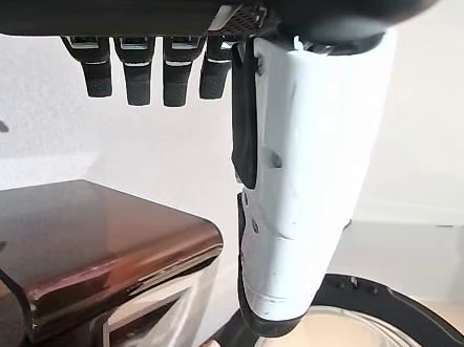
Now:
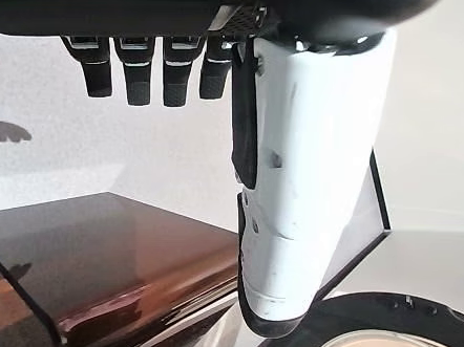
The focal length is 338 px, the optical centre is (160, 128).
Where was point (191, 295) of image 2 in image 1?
[157, 268]
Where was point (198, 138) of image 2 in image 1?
[172, 129]
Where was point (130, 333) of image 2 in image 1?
[97, 302]
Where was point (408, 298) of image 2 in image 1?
[353, 278]
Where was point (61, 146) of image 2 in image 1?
[35, 132]
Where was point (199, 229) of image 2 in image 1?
[168, 212]
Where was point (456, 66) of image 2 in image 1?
[415, 67]
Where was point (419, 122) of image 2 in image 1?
[380, 118]
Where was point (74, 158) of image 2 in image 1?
[48, 145]
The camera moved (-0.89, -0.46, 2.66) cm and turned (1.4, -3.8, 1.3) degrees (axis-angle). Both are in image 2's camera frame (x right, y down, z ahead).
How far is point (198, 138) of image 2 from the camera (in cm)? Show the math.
Match in image 1: (172, 129)
Lens distortion: small
Corrected for the turn = (172, 129) rotated by (-1.4, 3.8, -1.3) degrees = (195, 137)
Shift in x = 195 - 198 = -3 px, too small to triangulate
Depth ≈ 98.8 cm
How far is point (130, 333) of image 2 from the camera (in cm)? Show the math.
Match in image 1: (97, 302)
Lens distortion: small
Corrected for the turn = (97, 302) rotated by (-1.4, 3.8, -1.3) degrees = (123, 312)
Shift in y = 312 - 333 = -21 px
Pixels from centre = 312 - 128 = 184 px
Depth = (focal length · move down - pixels from centre · move ahead) / shift = (338 · (-0.46) - 184 · 2.66) / (-21) = (-155.48 - 489.44) / (-21) = -644.92 / (-21) = 30.7 cm
